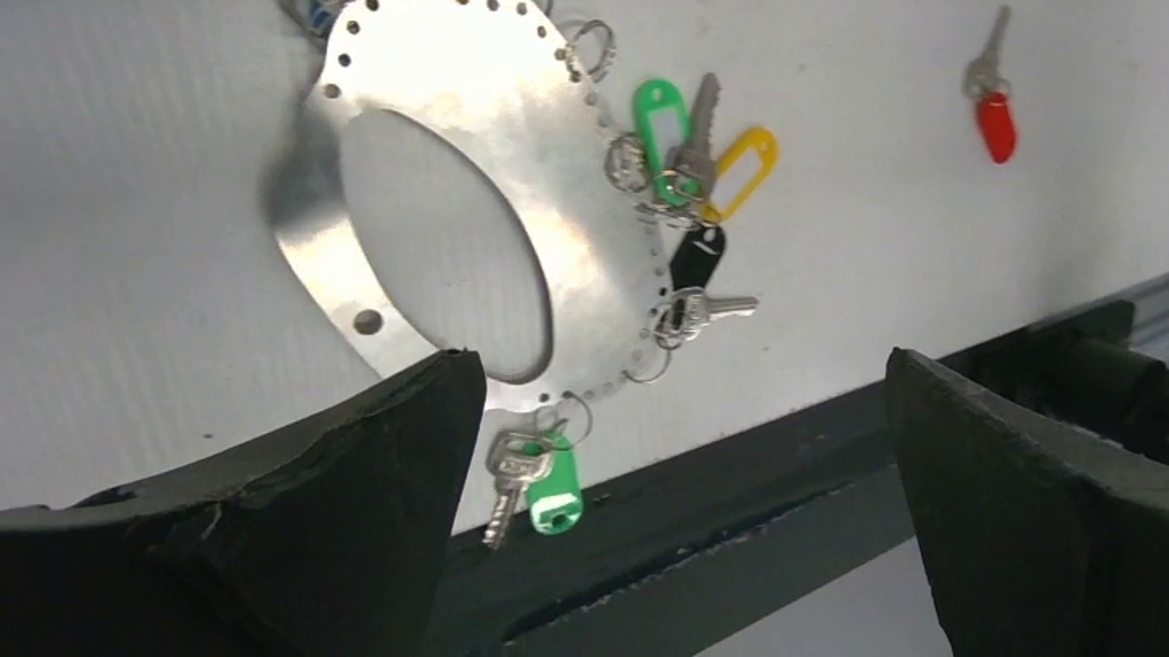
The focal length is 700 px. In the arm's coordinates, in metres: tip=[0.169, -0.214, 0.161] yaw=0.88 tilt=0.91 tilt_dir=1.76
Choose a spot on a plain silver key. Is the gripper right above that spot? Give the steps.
Plain silver key: pixel (519, 467)
Where the gripper would land: (452, 267)
Offset right in the image: about 0.021 m
Offset up in the image: about -0.085 m
Image right, in the arm's axes = (cos(yaw), sin(yaw)) = (cos(0.88), sin(0.88)) = (0.637, 0.771)
Image up, in the arm's axes = (-sin(yaw), cos(yaw)) = (-0.771, 0.637)
Move = offset right * image right + offset up * image up = 0.021 * (0.637, 0.771) + (-0.085) * (-0.771, 0.637) = (0.079, -0.038) m
Goal = tip + move = (0.169, -0.214) + (0.079, -0.038) = (0.248, -0.252) m
Distance to move = sqrt(0.079^2 + (-0.038)^2) = 0.088 m
Lined up (within 0.02 m)? 0.088 >= 0.02, so no
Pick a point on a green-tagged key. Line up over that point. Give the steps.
Green-tagged key: pixel (660, 108)
Where the gripper would land: (452, 267)
Offset right in the image: about 0.082 m
Offset up in the image: about 0.055 m
Image right, in the arm's axes = (cos(yaw), sin(yaw)) = (cos(0.88), sin(0.88)) = (0.637, 0.771)
Image up, in the arm's axes = (-sin(yaw), cos(yaw)) = (-0.771, 0.637)
Move = offset right * image right + offset up * image up = 0.082 * (0.637, 0.771) + 0.055 * (-0.771, 0.637) = (0.010, 0.098) m
Goal = tip + move = (0.169, -0.214) + (0.010, 0.098) = (0.179, -0.116) m
Distance to move = sqrt(0.010^2 + 0.098^2) = 0.099 m
Lined up before moving (within 0.02 m)? 0.099 >= 0.02, so no
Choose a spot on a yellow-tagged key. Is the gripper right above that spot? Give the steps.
Yellow-tagged key: pixel (746, 161)
Where the gripper would land: (452, 267)
Offset right in the image: about 0.125 m
Offset up in the image: about 0.032 m
Image right, in the arm's axes = (cos(yaw), sin(yaw)) = (cos(0.88), sin(0.88)) = (0.637, 0.771)
Image up, in the arm's axes = (-sin(yaw), cos(yaw)) = (-0.771, 0.637)
Move = offset right * image right + offset up * image up = 0.125 * (0.637, 0.771) + 0.032 * (-0.771, 0.637) = (0.055, 0.117) m
Goal = tip + move = (0.169, -0.214) + (0.055, 0.117) = (0.224, -0.097) m
Distance to move = sqrt(0.055^2 + 0.117^2) = 0.129 m
Lined up (within 0.02 m)? 0.129 >= 0.02, so no
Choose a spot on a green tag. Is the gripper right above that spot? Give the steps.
Green tag: pixel (551, 495)
Where the gripper would land: (452, 267)
Offset right in the image: about 0.033 m
Offset up in the image: about -0.101 m
Image right, in the arm's axes = (cos(yaw), sin(yaw)) = (cos(0.88), sin(0.88)) = (0.637, 0.771)
Image up, in the arm's axes = (-sin(yaw), cos(yaw)) = (-0.771, 0.637)
Move = offset right * image right + offset up * image up = 0.033 * (0.637, 0.771) + (-0.101) * (-0.771, 0.637) = (0.099, -0.039) m
Goal = tip + move = (0.169, -0.214) + (0.099, -0.039) = (0.268, -0.253) m
Distance to move = sqrt(0.099^2 + (-0.039)^2) = 0.106 m
Lined up (within 0.02 m)? 0.106 >= 0.02, so no
